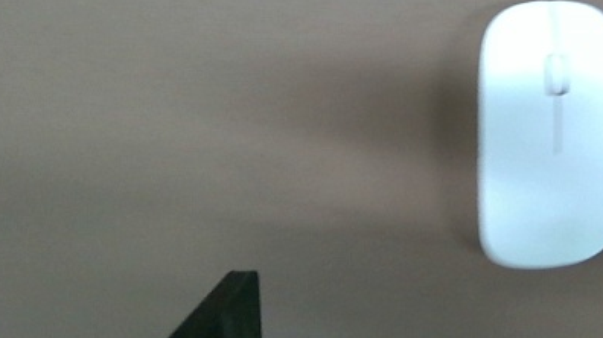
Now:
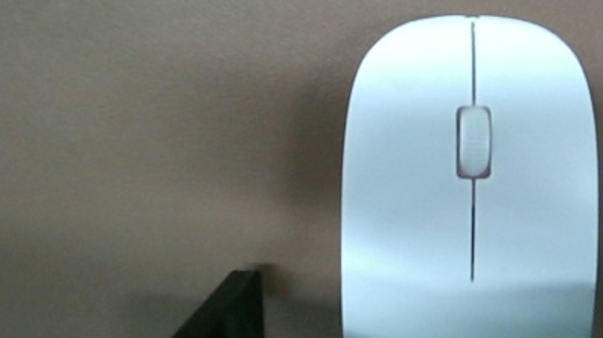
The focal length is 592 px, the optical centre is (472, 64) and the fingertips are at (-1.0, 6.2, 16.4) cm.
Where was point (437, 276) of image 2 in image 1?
[535, 157]
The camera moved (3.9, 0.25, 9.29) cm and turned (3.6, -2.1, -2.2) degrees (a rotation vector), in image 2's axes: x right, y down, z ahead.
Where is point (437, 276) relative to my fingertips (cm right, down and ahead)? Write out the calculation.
In image 1: (535, 157)
Lens distortion: small
With the camera's turn undone = (535, 157) rotated by (-3.6, 2.1, 2.2) degrees = (554, 199)
Disparity in x = 554 - 437 = 117 px
Pixels from centre = 554 - 472 = 82 px
Depth = (focal length × move right - pixels from centre × move ahead) / disparity = (592 × 3.9 - 82 × 9.29) / 117 = (2308.8 - 761.78) / 117 = 1547.02 / 117 = 13.2 cm
Right of the camera = (x - centre x) × depth / focal length = (437 - 472) × 13.2 / 592 = -0.8 cm
Down from the camera = (y - centre y) × depth / focal length = (276 - 64) × 13.2 / 592 = 4.7 cm
From the fingertips = (right, down, depth) - fingertips = (-0.8, 4.7, 13.2) - (-1.0, 6.2, 16.4) = (0.2, -1.5, -3.2) cm
Would the fingertips close on that exact spot? maybe
